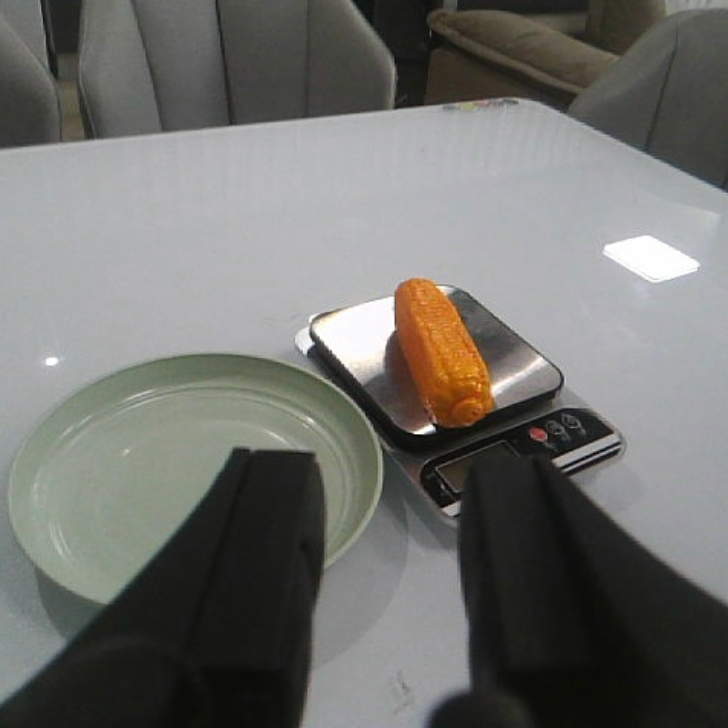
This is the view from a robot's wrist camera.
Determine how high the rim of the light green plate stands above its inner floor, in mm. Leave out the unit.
22
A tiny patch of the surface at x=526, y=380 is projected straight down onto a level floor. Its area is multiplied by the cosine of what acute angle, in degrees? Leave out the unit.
1
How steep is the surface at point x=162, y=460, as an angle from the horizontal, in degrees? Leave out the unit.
4
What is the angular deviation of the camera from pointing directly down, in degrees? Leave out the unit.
53
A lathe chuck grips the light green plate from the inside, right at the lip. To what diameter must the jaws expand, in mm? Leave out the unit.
182
